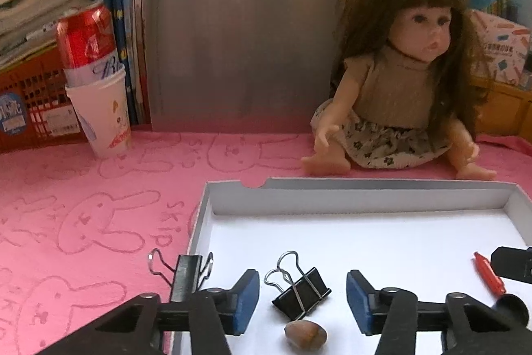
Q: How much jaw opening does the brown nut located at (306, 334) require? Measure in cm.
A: From the image, the width of the brown nut located at (306, 334) is estimated at 2.4 cm.
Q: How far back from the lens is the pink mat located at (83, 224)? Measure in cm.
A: The camera is separated from the pink mat located at (83, 224) by 22.4 cm.
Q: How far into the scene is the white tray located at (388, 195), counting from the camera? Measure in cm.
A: The camera is separated from the white tray located at (388, 195) by 24.7 cm.
